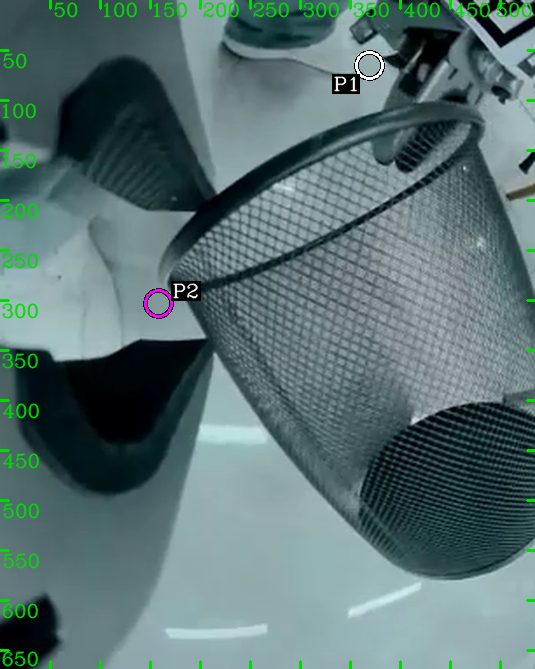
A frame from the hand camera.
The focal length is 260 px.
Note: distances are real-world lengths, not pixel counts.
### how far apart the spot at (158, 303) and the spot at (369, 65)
67.2 cm

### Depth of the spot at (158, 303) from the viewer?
27.0 cm

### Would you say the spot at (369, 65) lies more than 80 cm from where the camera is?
No

